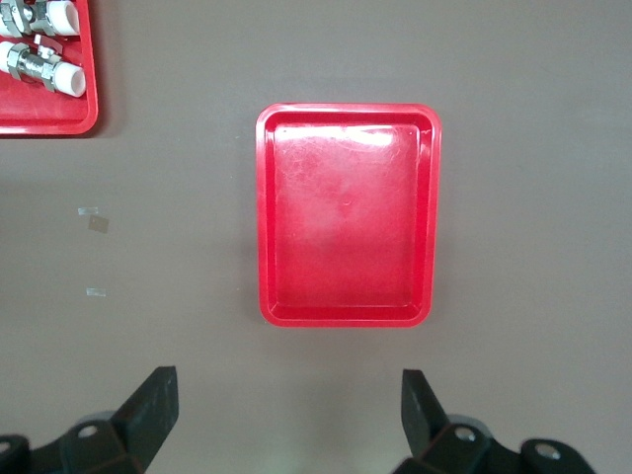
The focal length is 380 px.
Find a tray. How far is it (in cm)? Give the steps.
Pixel: (348, 172)
Endpoints: (348, 104), (348, 326)
Span in the image = 326 − 104 = 222 px
True span ≈ 32.9 cm
Depth = focal length × true span / span in the image = 380 × 32.9 / 222 = 56.3 cm
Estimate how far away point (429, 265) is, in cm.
58.2
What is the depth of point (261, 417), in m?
0.652
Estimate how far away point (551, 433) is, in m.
0.658
